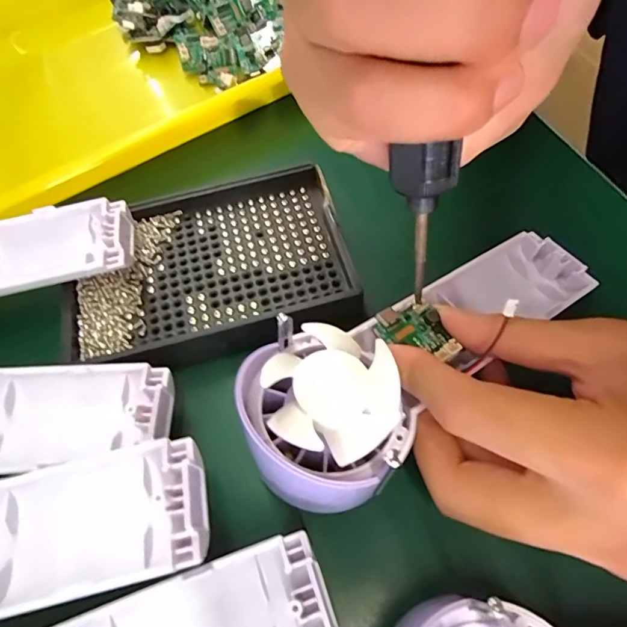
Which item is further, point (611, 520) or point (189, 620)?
point (189, 620)

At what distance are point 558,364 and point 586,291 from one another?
6.7 centimetres

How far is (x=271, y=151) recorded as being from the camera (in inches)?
12.17

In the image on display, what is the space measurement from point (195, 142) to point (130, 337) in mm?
151

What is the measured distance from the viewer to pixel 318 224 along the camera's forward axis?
234 millimetres

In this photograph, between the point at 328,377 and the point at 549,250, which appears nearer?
the point at 328,377

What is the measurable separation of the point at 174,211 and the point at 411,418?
166mm

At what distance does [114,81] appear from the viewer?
0.431 metres

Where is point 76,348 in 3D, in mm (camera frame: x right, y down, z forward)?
(-108, 16, 202)

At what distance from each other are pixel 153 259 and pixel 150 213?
2.9 centimetres

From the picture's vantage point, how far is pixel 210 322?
20.9 centimetres

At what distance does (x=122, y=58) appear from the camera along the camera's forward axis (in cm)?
42.4

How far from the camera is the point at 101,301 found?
21.4 centimetres

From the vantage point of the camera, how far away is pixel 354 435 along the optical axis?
14.4 centimetres

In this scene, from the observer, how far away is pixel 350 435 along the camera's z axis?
14.5 centimetres

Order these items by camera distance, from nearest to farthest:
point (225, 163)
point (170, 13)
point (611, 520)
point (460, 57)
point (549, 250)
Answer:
point (460, 57) < point (611, 520) < point (549, 250) < point (225, 163) < point (170, 13)

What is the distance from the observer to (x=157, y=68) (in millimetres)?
344

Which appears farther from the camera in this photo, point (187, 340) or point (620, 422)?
point (187, 340)

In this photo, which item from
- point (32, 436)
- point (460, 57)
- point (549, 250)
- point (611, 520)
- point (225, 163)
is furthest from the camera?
point (225, 163)

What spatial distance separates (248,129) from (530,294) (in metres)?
0.210

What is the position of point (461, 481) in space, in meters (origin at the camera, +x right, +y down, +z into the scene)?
(0.050, 0.056, 0.149)

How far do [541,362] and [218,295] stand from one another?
143 millimetres

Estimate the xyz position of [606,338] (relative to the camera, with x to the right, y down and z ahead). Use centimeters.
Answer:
(9.8, 0.8, 14.8)
